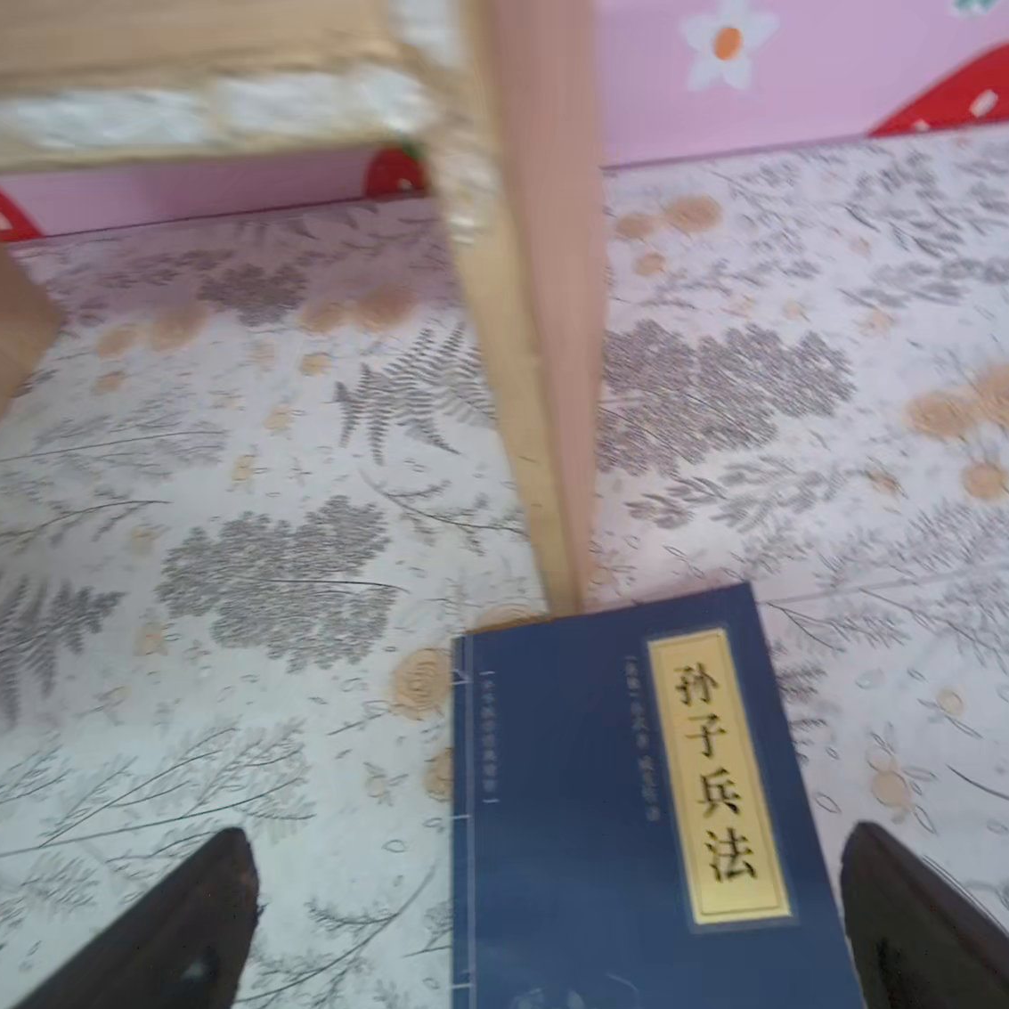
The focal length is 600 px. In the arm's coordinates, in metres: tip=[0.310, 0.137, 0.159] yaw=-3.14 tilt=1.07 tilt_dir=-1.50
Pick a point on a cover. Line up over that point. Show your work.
Cover: at (645, 915)
Going straight down, the gripper lands at: (595, 912)
Error right in the picture ~ 0.016 m
Error up in the picture ~ -0.001 m
Picture right, in the arm's axes = (cos(yaw), sin(yaw)) = (cos(-3.14), sin(-3.14)) = (-1.000, -0.002)
Picture up, in the arm's axes = (-sin(yaw), cos(yaw)) = (0.002, -1.000)
Move = error right * picture right + error up * picture up = 0.016 * (-1.000, -0.002) + (-0.001) * (0.002, -1.000) = (-0.016, 0.001) m
Target = tip + move = (0.310, 0.137) + (-0.016, 0.001) = (0.294, 0.138) m
Length of the move = sqrt((-0.016)**2 + 0.001**2) = 0.016 m
Lined up to begin with (within 0.02 m)? 0.016 < 0.02, so yes
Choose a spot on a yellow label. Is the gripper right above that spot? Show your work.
Yellow label: at (734, 877)
Going straight down, the gripper lands at: (595, 912)
Error right in the picture ~ 0.047 m
Error up in the picture ~ 0.008 m
Picture right, in the arm's axes = (cos(yaw), sin(yaw)) = (cos(-3.14), sin(-3.14)) = (-1.000, -0.002)
Picture up, in the arm's axes = (-sin(yaw), cos(yaw)) = (0.002, -1.000)
Move = error right * picture right + error up * picture up = 0.047 * (-1.000, -0.002) + 0.008 * (0.002, -1.000) = (-0.047, -0.008) m
Target = tip + move = (0.310, 0.137) + (-0.047, -0.008) = (0.263, 0.129) m
Length of the move = sqrt((-0.047)**2 + (-0.008)**2) = 0.048 m
Lined up (within 0.02 m)? 0.048 >= 0.02, so no
